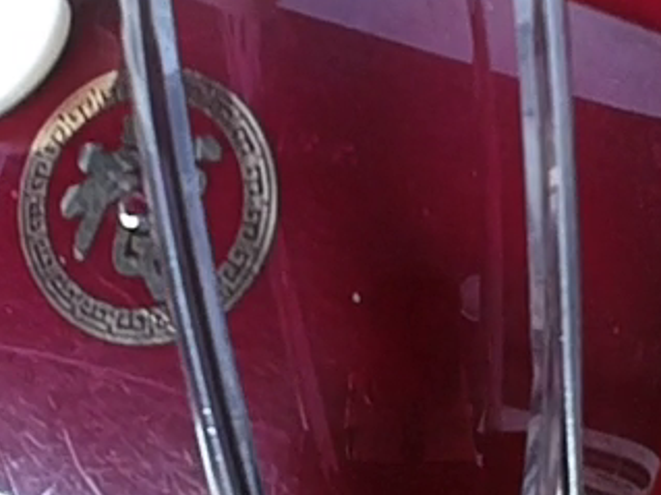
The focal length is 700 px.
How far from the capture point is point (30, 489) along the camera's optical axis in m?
0.131

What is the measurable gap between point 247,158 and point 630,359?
0.266 feet

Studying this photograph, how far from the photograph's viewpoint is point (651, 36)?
12.6 centimetres

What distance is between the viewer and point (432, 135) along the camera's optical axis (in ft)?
0.424

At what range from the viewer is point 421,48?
0.431 ft

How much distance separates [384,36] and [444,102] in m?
0.018

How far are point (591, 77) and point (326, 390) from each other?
7.8cm

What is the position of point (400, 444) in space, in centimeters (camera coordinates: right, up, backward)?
(1.2, -3.6, -12.4)

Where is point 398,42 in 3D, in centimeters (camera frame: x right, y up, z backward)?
(1.3, 4.0, -13.2)

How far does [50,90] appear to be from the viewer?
0.139 m

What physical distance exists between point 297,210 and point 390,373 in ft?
0.113

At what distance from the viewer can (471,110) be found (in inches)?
5.08

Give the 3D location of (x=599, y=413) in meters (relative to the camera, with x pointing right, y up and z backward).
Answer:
(0.049, -0.031, -0.121)

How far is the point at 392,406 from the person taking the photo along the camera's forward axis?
125 mm

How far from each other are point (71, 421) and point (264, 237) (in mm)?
54

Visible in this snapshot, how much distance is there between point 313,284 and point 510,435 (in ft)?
0.149

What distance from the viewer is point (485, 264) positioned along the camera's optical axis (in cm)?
12.6

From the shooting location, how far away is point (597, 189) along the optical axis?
125 millimetres
